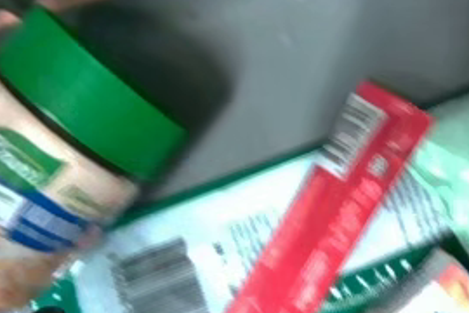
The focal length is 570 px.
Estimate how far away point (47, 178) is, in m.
0.164
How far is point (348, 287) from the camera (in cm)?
22.6
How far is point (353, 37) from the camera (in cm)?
24.0
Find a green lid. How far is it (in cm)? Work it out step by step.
Location: (47, 66)
Opposite edges: (12, 33), (161, 164)
Apparent size = √((161 − 12)² + (164 − 33)²) = 198 px
Physical size ≈ 6.0 cm
Distance = focal length × physical size ÷ apparent size = 570 × 6.0 ÷ 198 = 17.3 cm
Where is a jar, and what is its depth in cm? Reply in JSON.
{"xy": [16, 171], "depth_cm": 16.1}
